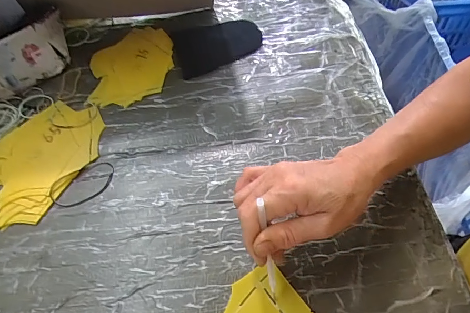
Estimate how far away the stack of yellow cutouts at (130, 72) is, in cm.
50.3
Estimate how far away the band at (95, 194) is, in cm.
39.5
